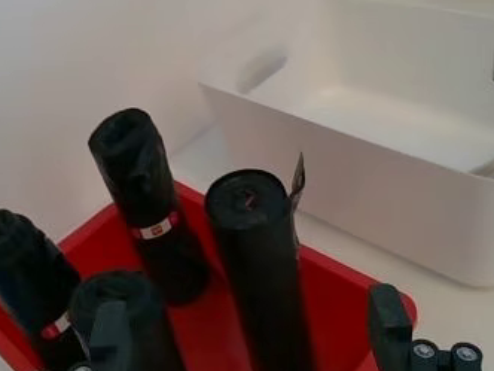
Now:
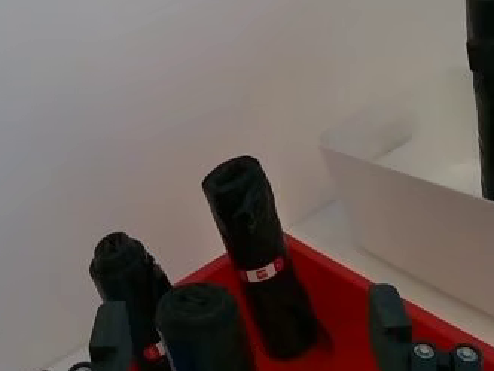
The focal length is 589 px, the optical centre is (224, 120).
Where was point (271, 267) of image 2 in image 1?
[166, 222]
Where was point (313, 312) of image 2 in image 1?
[205, 256]
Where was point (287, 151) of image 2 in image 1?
[160, 84]
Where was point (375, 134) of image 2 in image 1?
[250, 64]
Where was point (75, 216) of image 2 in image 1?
out of view
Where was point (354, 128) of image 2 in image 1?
[230, 60]
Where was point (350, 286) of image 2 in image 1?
hidden
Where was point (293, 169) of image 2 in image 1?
[166, 101]
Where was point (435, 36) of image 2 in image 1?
out of view
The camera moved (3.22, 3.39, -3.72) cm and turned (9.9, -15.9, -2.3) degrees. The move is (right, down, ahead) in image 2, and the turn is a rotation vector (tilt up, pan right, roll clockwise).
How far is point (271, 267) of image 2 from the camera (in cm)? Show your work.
Same point in image 1: (166, 222)
Lens distortion: small
Without the rotation = (166, 222) rotated by (-9.9, 15.9, 2.3) degrees = (326, 334)
Disparity in y = 334 − 267 = 67 px
Pixels from centre = 334 − 120 = 214 px
Depth = (focal length × move down − pixels from centre × move ahead) ÷ disparity = (589 × 3.39 − 214 × (-3.72)) ÷ 67 = (1996.71 − (-796.08)) ÷ 67 = 2792.79 ÷ 67 = 41.7 cm
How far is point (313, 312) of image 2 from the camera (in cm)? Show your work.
Same point in image 1: (205, 256)
Lens distortion: small
Without the rotation = (205, 256) rotated by (-9.9, 15.9, 2.3) degrees = (367, 378)
Disparity in y = 378 − 312 = 66 px
Pixels from centre = 378 − 120 = 258 px
Depth = (focal length × move down − pixels from centre × move ahead) ÷ disparity = (589 × 3.39 − 258 × (-3.72)) ÷ 66 = (1996.71 − (-959.76)) ÷ 66 = 2956.47 ÷ 66 = 44.8 cm
